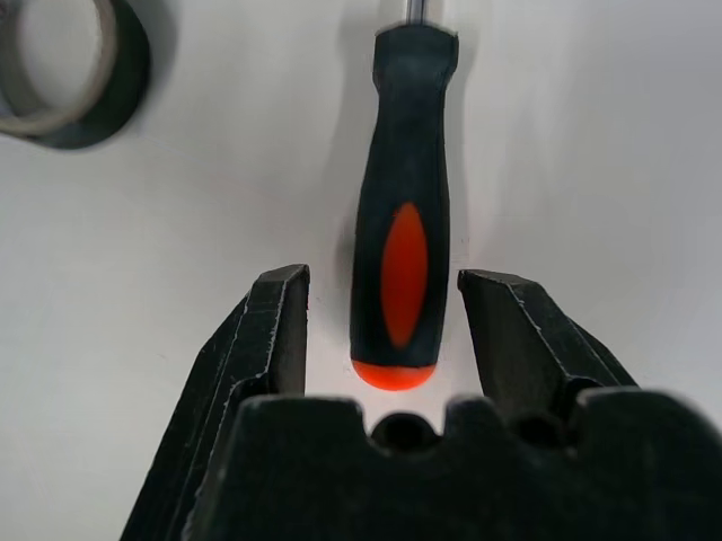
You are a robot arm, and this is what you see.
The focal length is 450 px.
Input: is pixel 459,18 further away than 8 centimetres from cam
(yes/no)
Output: yes
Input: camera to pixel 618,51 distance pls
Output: about 11.9 centimetres
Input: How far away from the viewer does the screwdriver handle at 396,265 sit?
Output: about 10.9 centimetres
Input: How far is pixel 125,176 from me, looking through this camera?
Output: about 12.3 centimetres
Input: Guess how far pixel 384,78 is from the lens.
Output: about 11.1 centimetres
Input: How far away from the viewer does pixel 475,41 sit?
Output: about 12.0 centimetres
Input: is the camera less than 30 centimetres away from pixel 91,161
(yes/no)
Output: yes
